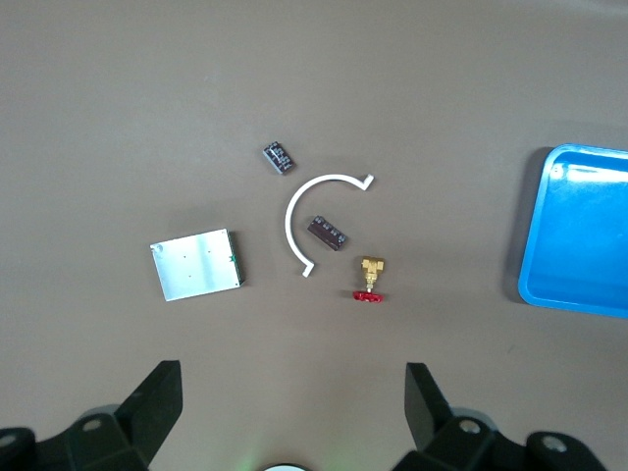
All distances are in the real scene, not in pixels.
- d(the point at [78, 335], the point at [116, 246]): 18.3 centimeters
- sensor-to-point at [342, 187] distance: 63.8 centimeters
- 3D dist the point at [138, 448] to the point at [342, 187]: 55.0 centimeters
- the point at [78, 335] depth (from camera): 68.7 centimeters
